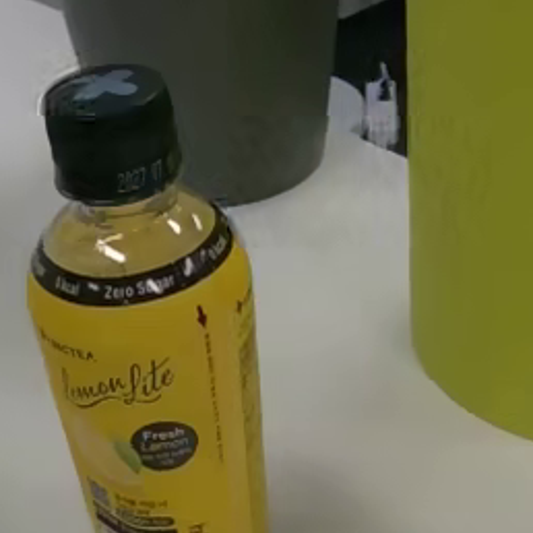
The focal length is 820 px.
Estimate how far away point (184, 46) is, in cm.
45.9
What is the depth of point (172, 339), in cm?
20.7
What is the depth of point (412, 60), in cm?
32.5
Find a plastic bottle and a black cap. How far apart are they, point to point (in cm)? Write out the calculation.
Plastic bottle: at (143, 323), depth: about 20.3 cm
Black cap: at (110, 135), depth: about 18.4 cm
Difference in the image plane: about 4.2 cm
Depth difference = 20.3 - 18.4 = 1.9 cm
Distance = sqrt(difference in the image plane^2 + depth difference^2) = sqrt(4.2^2 + 1.9^2) = 4.6 cm
